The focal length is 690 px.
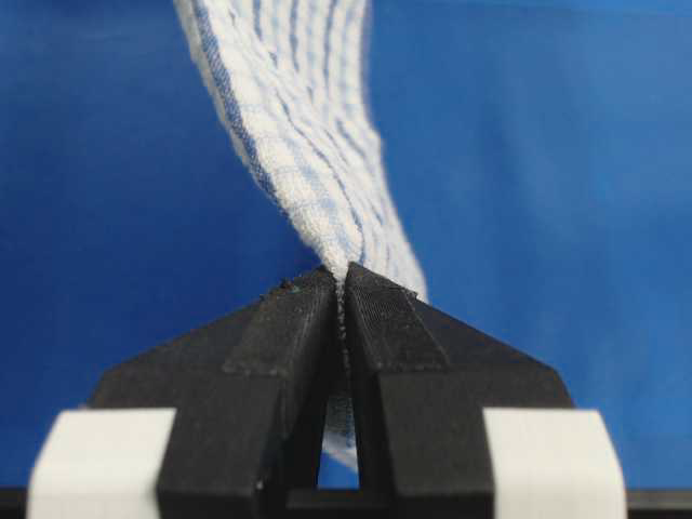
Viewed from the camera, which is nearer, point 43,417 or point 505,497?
point 505,497

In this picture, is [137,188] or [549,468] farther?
[137,188]

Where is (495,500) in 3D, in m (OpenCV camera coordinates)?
(0.017, 0.026, 0.073)

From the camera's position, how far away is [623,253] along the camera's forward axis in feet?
1.169

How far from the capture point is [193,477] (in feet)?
0.237

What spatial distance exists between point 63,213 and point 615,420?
0.283 meters

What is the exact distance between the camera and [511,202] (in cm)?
36.0

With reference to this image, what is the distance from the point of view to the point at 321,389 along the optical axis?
0.448 feet

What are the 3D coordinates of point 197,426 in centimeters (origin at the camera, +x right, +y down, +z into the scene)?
(-1.6, 2.0, 8.0)

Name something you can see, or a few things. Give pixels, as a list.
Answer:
- blue towel (308,142)

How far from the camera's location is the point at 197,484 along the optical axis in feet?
0.235

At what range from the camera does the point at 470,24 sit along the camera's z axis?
39.7 cm

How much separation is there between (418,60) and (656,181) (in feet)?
0.479

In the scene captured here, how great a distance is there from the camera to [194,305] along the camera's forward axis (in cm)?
32.4

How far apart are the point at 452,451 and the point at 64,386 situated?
26.8 cm

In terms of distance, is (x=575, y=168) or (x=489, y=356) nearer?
(x=489, y=356)

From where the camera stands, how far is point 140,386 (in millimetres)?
89
